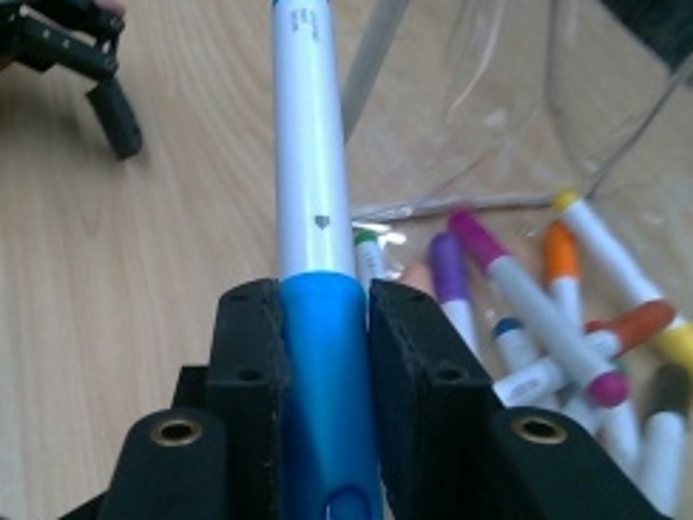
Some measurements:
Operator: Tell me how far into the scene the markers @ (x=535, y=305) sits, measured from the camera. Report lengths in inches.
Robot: 11.7 inches
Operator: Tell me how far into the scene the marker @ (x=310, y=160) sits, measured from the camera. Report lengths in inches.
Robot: 5.1 inches
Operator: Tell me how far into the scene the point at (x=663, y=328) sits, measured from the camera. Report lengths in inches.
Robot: 12.8 inches
